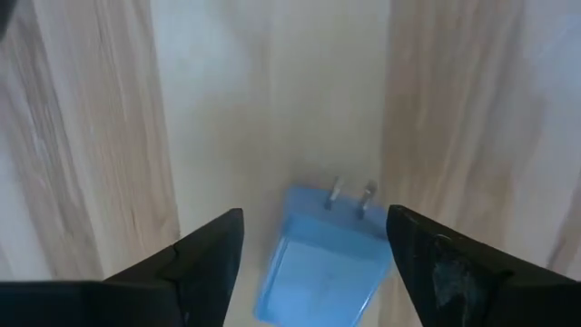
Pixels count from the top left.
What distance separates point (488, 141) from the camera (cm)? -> approximately 12.1 cm
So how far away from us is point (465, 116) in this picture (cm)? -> approximately 11.8 cm
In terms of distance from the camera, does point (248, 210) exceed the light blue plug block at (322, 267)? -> yes
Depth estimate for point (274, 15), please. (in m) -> approximately 0.107 m
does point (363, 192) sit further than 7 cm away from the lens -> yes
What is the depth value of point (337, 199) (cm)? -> approximately 12.7 cm
